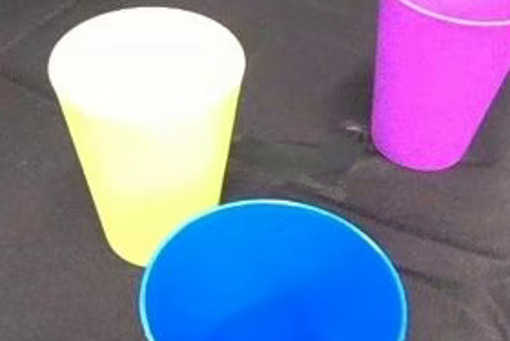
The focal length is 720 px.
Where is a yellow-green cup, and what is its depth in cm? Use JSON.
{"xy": [146, 79], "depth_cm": 26.3}
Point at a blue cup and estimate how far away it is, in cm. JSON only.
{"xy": [272, 303], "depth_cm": 21.7}
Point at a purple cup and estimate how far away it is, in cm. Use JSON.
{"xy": [490, 2], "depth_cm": 30.3}
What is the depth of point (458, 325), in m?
0.265
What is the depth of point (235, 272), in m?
0.207
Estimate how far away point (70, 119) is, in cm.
22.9
